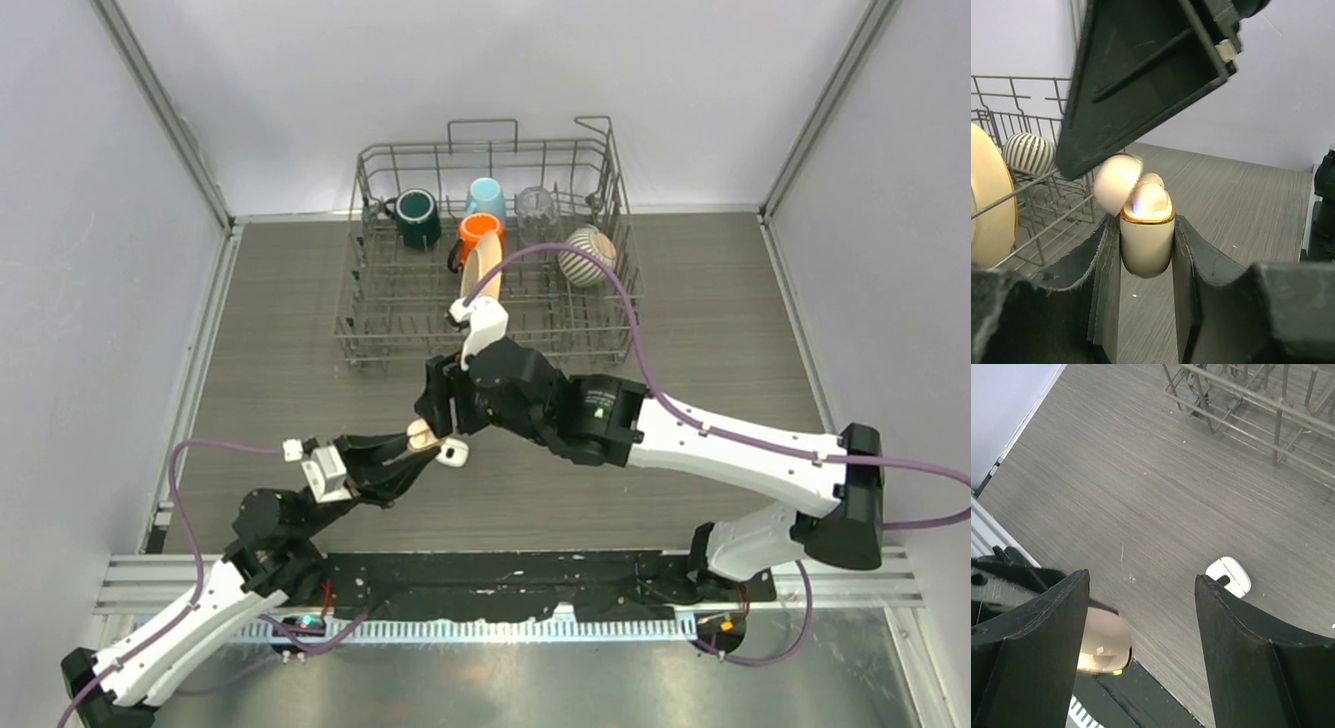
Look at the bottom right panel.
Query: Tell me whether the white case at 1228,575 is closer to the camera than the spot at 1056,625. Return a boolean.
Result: False
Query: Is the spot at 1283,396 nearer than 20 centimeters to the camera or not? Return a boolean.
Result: False
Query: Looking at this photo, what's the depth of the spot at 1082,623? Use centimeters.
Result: 13.4 centimeters
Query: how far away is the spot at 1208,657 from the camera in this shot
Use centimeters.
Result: 11.6 centimeters
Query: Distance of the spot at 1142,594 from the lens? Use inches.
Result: 16.3 inches
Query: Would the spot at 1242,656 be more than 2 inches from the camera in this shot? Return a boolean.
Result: True
